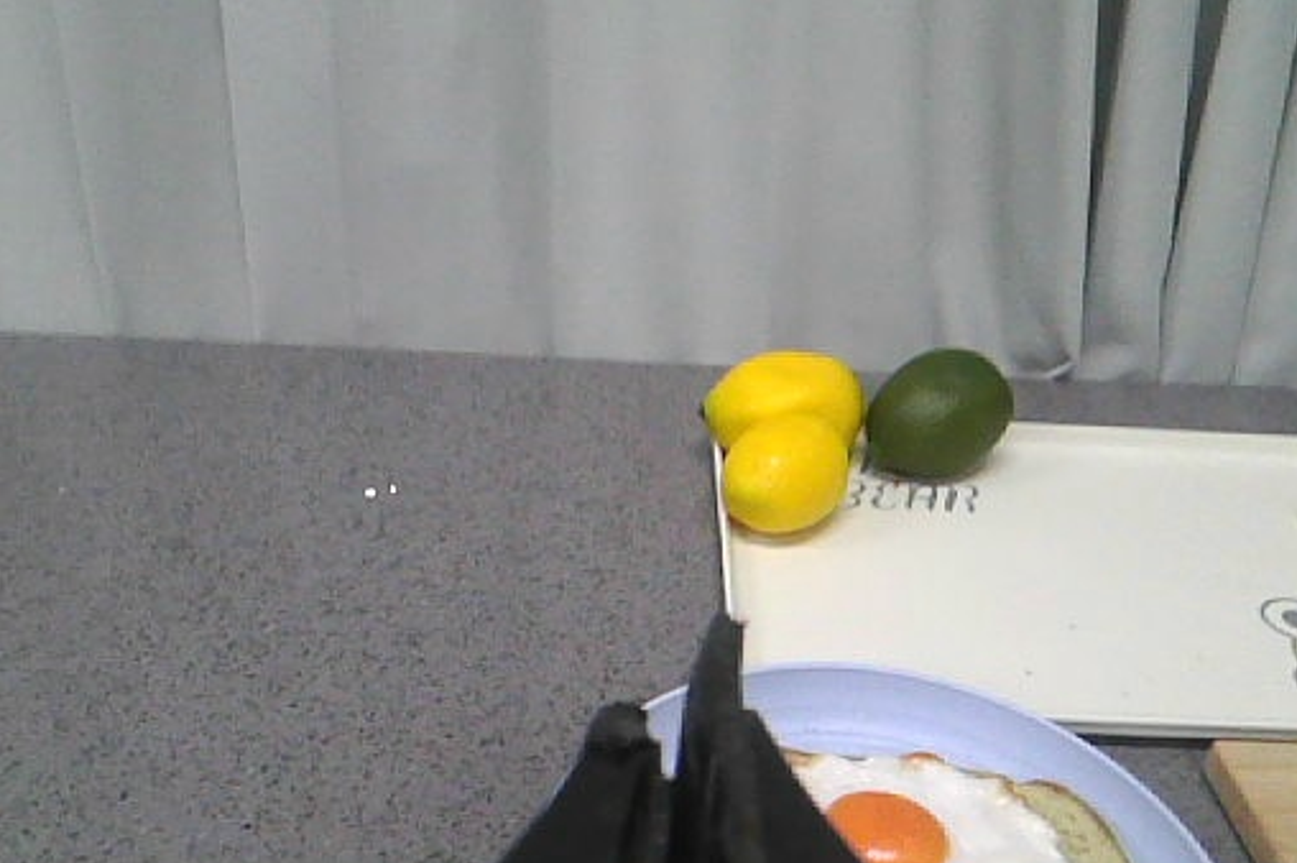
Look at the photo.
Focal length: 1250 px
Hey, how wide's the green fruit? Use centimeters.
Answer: 7.5 cm
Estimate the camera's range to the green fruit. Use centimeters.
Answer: 65.5 cm
